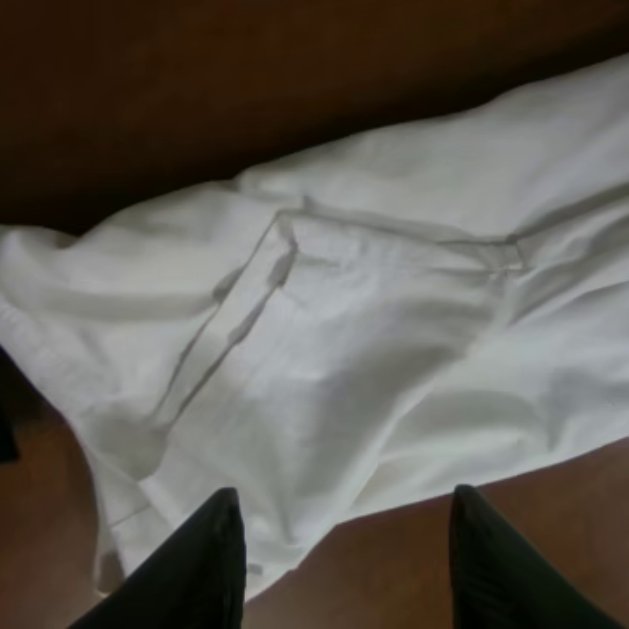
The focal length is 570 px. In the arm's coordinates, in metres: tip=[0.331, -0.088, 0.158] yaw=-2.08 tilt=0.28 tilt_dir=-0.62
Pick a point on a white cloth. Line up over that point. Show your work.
White cloth: pixel (362, 329)
Where the gripper would land: (336, 326)
Gap right in the picture ≈ 0.011 m
Gap up in the picture ≈ -0.002 m
Picture right, in the arm's axes = (cos(yaw), sin(yaw)) = (cos(-2.08), sin(-2.08)) = (-0.487, -0.873)
Picture up, in the arm's axes = (-sin(yaw), cos(yaw)) = (0.873, -0.487)
Move = gap right · picture right + gap up · picture up = 0.011 · (-0.487, -0.873) + (-0.002) · (0.873, -0.487) = (-0.007, -0.009) m
New position = tip + move = (0.331, -0.088) + (-0.007, -0.009) = (0.324, -0.097) m
Length of the move = √((-0.007)² + (-0.009)²) = 0.011 m
Lined up to begin with (within 0.02 m)? 0.011 < 0.02, so yes
